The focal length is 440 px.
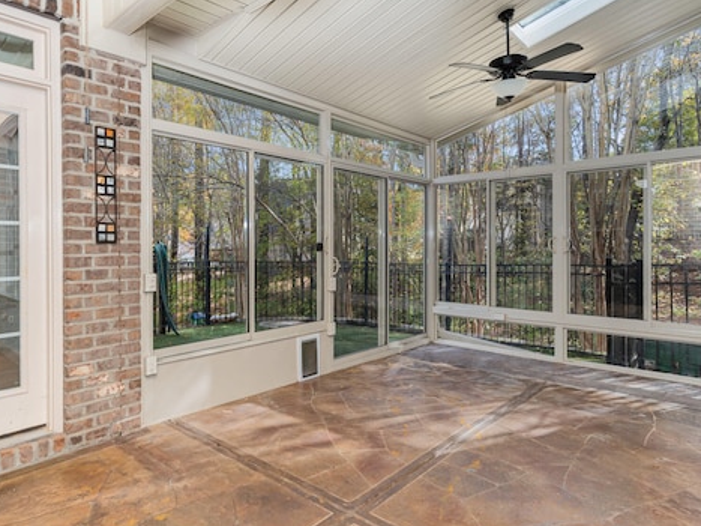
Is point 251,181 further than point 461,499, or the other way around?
point 251,181

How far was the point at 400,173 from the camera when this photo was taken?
538 cm

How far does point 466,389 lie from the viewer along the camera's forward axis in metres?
4.05

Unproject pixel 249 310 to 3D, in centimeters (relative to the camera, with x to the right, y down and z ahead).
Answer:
(-87, 40, 378)

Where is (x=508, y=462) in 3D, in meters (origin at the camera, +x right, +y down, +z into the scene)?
(0.91, 1.15, 2.74)

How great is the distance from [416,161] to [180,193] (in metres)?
3.36

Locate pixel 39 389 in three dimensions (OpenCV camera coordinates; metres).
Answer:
(-1.86, 0.75, 2.56)

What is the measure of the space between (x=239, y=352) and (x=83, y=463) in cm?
136

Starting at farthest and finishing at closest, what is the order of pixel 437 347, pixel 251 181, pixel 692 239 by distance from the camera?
pixel 437 347, pixel 692 239, pixel 251 181

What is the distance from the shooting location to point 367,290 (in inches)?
198

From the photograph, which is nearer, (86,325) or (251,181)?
(86,325)

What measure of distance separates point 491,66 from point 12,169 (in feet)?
11.2

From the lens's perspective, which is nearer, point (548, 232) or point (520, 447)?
point (520, 447)

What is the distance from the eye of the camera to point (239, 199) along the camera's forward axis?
364 cm

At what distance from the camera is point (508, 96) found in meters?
3.71

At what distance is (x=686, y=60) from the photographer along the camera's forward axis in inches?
173

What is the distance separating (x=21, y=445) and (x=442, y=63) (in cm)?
425

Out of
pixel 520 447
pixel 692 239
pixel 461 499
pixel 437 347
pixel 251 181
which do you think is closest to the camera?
pixel 461 499

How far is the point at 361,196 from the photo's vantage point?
4.89 meters

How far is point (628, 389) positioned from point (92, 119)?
4.82m

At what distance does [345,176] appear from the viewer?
4.69 m

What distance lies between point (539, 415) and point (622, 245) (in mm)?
2295

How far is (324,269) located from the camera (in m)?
4.44
